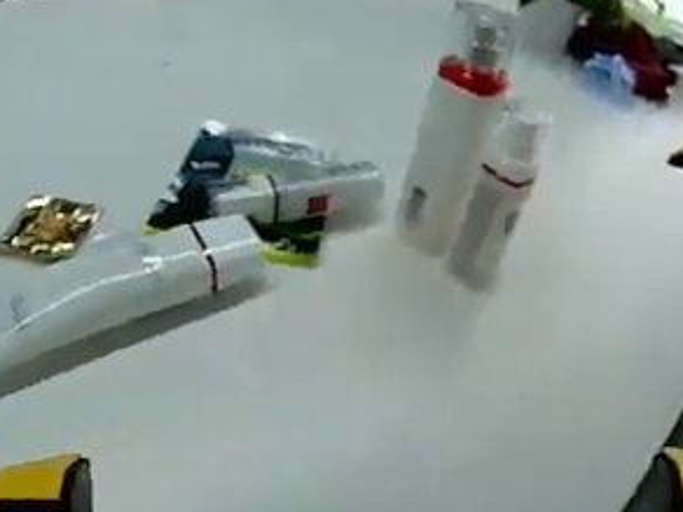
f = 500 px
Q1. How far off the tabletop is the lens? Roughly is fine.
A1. about 21 cm

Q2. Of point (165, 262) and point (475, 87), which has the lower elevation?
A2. point (165, 262)

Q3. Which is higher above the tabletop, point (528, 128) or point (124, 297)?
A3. point (528, 128)

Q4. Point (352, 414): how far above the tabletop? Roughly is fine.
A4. about 0 cm

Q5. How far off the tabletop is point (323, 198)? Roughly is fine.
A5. about 2 cm

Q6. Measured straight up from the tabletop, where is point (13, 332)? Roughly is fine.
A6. about 2 cm

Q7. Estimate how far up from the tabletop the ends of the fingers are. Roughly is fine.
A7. about 9 cm

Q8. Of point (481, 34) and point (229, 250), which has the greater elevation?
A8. point (481, 34)

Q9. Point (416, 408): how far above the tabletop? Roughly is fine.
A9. about 0 cm

